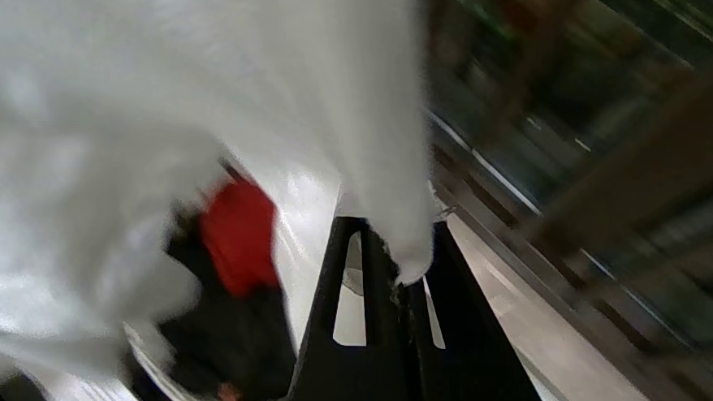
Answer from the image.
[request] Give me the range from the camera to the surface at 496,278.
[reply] 0.815 m.
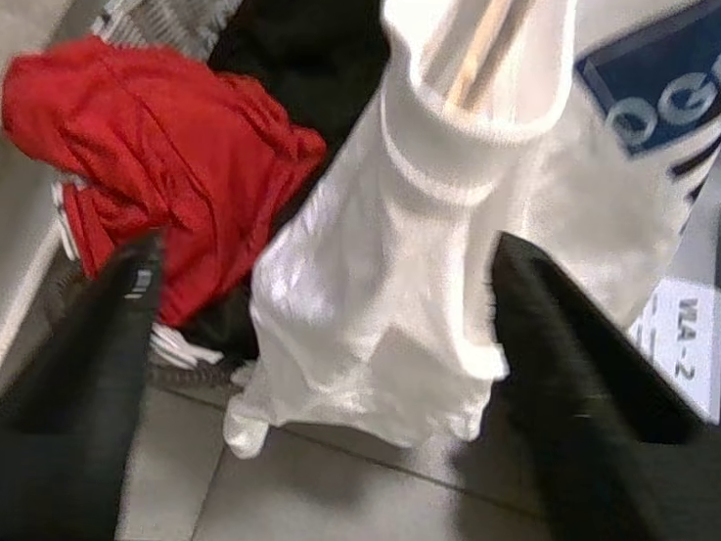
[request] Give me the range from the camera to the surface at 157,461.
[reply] 0.666 m.
